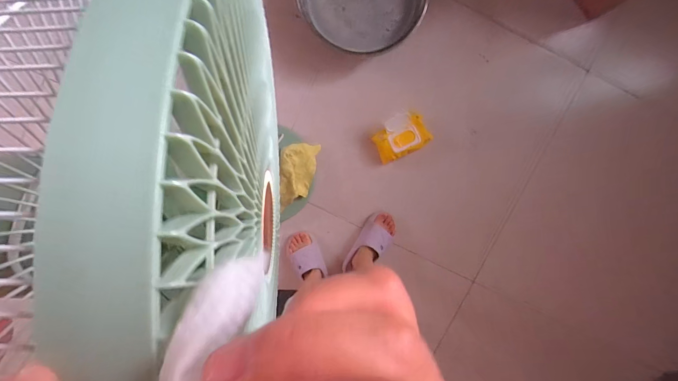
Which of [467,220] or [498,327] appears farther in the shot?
[498,327]

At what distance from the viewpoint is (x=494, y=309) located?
4.990ft

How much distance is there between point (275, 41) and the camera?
3.188ft

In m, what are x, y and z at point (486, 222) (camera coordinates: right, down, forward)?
(0.504, 0.111, 1.094)

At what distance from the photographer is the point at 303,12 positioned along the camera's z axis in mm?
951

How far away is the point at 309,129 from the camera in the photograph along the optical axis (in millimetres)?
1066

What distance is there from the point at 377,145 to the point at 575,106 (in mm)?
666

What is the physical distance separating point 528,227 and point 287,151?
0.86m

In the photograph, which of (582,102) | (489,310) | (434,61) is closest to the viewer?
(434,61)

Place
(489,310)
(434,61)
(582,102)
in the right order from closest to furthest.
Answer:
(434,61) → (582,102) → (489,310)

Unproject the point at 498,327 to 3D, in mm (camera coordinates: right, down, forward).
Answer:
(779, 669, 1561)

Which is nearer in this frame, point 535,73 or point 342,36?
point 342,36

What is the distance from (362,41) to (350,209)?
0.53 metres

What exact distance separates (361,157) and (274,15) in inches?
19.82

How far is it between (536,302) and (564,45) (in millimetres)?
996

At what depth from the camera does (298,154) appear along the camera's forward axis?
40.20 inches

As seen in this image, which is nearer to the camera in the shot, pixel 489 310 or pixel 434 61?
pixel 434 61

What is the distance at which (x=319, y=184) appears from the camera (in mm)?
1084

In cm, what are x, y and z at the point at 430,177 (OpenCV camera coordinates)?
(35.7, -5.2, 124.4)

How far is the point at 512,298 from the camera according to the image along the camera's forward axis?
140.0 cm

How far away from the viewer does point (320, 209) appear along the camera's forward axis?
1085mm

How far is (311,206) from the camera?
108.4 cm

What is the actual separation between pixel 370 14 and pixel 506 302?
131.4 cm
